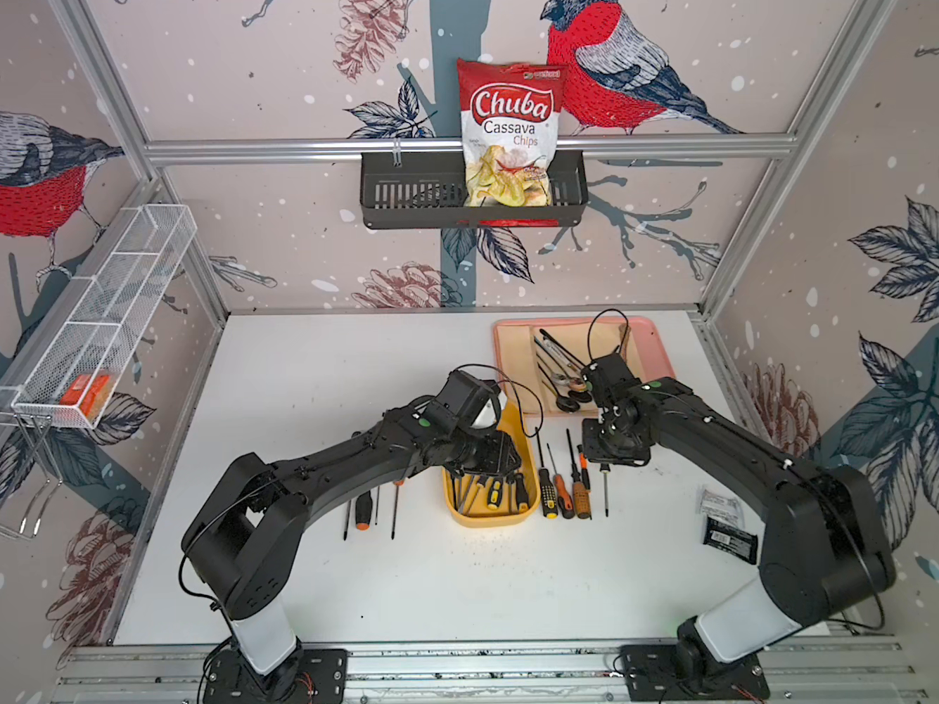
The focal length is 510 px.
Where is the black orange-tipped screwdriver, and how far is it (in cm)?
(364, 506), 89.5 cm
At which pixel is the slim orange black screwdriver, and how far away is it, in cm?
(563, 497), 91.2 cm
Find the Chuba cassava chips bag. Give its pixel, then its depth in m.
(510, 114), 0.830 m
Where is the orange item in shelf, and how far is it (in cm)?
(88, 392), 65.2 cm
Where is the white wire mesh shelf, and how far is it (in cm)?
(67, 381), 71.4 cm
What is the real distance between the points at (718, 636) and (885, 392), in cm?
47.8
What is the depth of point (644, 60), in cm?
87.1
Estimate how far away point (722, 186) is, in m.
1.06
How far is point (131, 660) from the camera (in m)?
0.78
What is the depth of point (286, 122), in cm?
93.0
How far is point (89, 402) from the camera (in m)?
0.67
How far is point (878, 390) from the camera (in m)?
0.80
